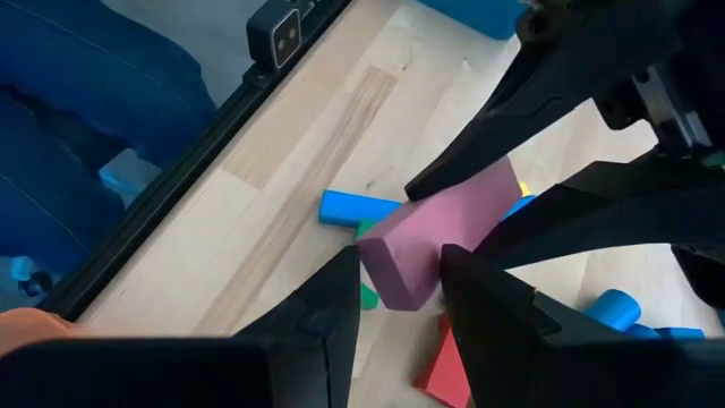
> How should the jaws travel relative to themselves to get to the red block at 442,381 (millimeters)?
right 43 mm, down 141 mm, forward 91 mm
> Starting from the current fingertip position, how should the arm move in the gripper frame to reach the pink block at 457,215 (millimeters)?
right 21 mm, up 9 mm, forward 16 mm
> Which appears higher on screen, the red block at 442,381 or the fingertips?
the fingertips
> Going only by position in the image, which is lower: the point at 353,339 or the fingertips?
the point at 353,339
